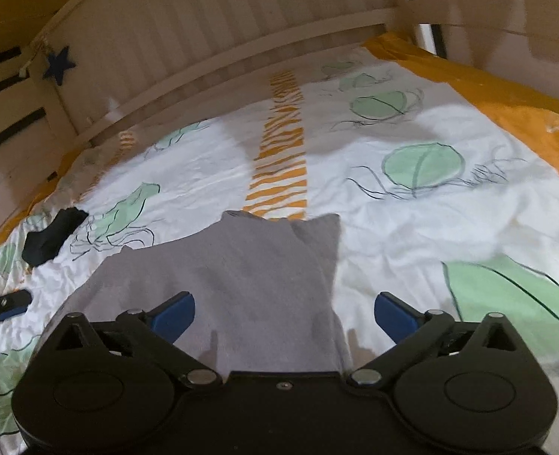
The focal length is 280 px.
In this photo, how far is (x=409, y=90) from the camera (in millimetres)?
514

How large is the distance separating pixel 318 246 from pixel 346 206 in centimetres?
7.9

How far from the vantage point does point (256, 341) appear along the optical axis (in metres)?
0.220

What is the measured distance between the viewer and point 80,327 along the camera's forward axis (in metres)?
0.064

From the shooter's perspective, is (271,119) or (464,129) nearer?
(464,129)

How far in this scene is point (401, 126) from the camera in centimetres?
44.8

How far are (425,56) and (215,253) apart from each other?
91.4cm

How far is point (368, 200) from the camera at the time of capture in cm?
31.6

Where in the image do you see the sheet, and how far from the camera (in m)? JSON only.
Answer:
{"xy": [414, 228], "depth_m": 0.247}

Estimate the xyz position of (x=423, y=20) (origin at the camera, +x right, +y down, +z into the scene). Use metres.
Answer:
(0.536, -0.783, 0.730)

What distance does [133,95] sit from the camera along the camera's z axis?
1.231 metres

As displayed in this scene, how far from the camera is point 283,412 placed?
0.047m

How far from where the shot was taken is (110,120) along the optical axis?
50.22 inches

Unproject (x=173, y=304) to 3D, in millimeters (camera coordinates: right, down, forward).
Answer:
(-44, 31, 106)

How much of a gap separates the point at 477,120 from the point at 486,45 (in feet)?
1.252

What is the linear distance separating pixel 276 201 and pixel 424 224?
21.4 centimetres

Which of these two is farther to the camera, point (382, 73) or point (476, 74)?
point (382, 73)

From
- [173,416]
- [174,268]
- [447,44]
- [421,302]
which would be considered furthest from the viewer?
[447,44]
